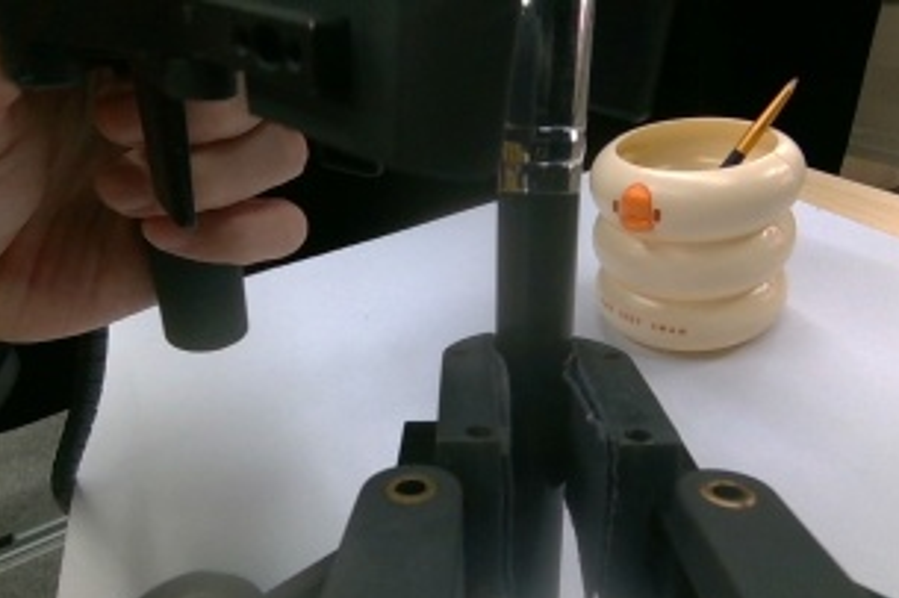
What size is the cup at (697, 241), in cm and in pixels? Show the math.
Real span: about 12.6 cm
Edge pixels: (697, 119), (697, 349)
Span in the image = 349 - 119 = 230 px
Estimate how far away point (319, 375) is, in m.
0.38
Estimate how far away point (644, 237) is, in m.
0.30
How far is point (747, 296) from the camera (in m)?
0.32
